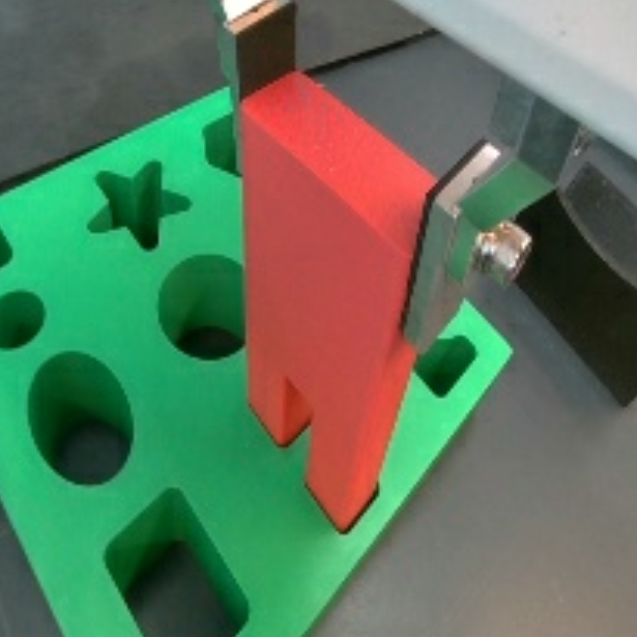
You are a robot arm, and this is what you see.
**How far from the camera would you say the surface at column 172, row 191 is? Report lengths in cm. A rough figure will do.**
28 cm

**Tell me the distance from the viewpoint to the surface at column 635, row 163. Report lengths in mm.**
486 mm

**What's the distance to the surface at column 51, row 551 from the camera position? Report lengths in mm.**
180 mm

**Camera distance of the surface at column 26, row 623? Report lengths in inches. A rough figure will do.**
8 in

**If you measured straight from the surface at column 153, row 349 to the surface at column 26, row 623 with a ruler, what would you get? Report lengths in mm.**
105 mm

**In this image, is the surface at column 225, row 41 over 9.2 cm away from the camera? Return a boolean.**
True

